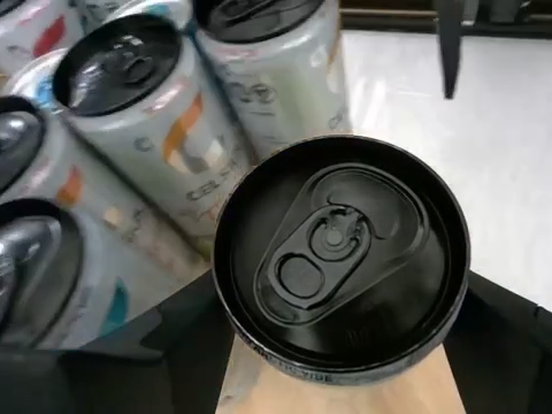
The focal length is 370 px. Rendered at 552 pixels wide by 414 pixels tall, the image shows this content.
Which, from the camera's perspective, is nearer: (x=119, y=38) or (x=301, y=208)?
(x=301, y=208)

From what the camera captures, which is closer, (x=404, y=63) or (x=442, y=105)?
(x=442, y=105)

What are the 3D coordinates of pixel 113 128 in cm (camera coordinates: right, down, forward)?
(-5.8, -2.8, 13.6)

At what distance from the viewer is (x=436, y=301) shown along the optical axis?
0.078 metres

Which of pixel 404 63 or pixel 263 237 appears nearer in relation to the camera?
pixel 263 237

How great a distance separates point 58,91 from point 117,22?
3.8cm

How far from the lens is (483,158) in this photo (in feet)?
1.384

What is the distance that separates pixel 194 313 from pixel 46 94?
16.0 cm

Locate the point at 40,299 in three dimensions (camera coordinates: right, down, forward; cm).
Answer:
(-6.1, 2.4, 9.8)

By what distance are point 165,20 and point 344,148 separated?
3.95 inches

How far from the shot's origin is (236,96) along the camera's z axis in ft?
0.515

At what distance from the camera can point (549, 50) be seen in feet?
1.545

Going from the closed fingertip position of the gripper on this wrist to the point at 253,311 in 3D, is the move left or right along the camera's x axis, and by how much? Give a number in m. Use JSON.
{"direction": "left", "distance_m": 0.020}

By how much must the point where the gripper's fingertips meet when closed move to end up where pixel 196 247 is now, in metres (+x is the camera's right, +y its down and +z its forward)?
(-0.063, 0.004, 0.118)

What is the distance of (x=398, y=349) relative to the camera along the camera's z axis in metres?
0.076

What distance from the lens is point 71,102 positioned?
142 mm

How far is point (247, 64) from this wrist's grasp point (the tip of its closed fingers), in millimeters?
83

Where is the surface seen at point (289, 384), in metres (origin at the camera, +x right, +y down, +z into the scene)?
(0.008, 0.106, 0.219)

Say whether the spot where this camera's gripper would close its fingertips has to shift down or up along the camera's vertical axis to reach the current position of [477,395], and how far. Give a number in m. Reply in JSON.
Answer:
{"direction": "down", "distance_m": 0.020}

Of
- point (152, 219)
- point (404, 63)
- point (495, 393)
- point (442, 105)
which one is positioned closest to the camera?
point (495, 393)

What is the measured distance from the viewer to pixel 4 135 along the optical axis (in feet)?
0.459

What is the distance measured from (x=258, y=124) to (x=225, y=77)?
2.7cm

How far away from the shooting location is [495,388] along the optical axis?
7.1 centimetres

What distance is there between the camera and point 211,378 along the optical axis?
0.278 ft

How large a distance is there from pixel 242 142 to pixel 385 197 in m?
0.113

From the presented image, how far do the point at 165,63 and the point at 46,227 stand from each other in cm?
7.1

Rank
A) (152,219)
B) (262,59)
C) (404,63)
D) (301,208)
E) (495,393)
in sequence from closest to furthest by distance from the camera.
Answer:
(495,393)
(301,208)
(262,59)
(152,219)
(404,63)
